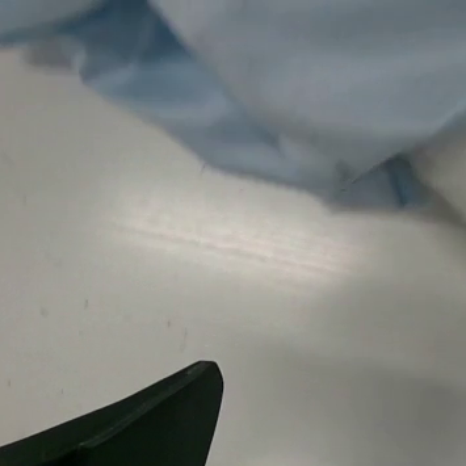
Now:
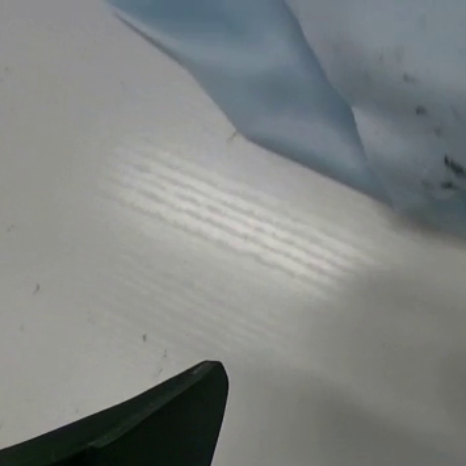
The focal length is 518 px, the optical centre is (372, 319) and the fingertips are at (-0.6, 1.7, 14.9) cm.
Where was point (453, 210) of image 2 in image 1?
[366, 190]
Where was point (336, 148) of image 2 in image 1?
[273, 164]
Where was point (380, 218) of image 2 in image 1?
[316, 206]
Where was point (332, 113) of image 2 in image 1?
[268, 138]
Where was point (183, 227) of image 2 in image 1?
[180, 240]
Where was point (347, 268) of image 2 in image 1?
[304, 247]
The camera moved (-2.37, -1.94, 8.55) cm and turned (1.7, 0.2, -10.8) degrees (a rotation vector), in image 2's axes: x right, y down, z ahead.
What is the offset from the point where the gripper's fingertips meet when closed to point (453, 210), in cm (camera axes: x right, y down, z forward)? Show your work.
Same point in image 1: (366, 190)
Lens distortion: small
With the camera's turn undone = (366, 190) rotated by (-1.7, -0.2, 10.8) degrees = (387, 207)
Parallax in x = 387 - 453 = -66 px
Pixels from centre = 387 - 372 = 15 px
Depth = (focal length * move right - pixels from centre * move ahead) / parallax = (518 * (-2.37) - 15 * 8.55) / (-66) = (-1227.66 - 128.25) / (-66) = -1355.91 / (-66) = 20.5 cm
Right of the camera = (x - centre x) * depth / focal length = (453 - 372) * 20.5 / 518 = 3.2 cm
Down from the camera = (y - centre y) * depth / focal length = (210 - 319) * 20.5 / 518 = -4.3 cm
Offset = (right, down, depth) - fingertips = (3.2, -4.3, 20.5) - (-0.6, 1.7, 14.9) = (3.8, -6.0, 5.6) cm
Would closing now pinch that exact spot? no
